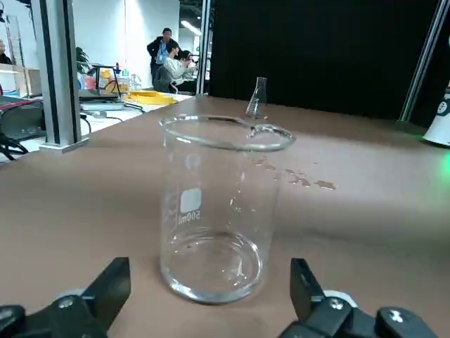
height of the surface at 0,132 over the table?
It's 25 millimetres up.
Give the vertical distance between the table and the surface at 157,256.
Its height is 0 millimetres.
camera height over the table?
The camera is at 159 millimetres.
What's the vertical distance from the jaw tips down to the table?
I'd estimate 55 millimetres.
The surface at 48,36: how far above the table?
It's 176 millimetres up.
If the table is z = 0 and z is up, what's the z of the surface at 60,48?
It's 161 millimetres up.
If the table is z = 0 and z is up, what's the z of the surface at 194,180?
Its height is 85 millimetres.
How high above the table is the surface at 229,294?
It's 0 millimetres up.
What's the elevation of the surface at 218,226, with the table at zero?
It's 53 millimetres up.
